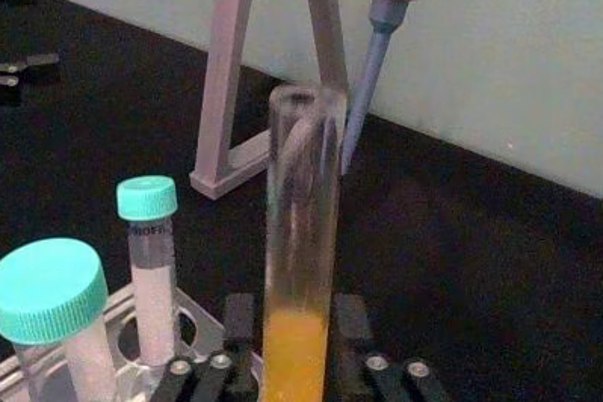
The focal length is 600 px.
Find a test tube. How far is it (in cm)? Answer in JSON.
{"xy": [147, 197], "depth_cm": 21.3}
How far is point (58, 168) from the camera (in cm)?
44.6
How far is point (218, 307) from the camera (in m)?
0.324
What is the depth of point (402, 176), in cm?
43.5
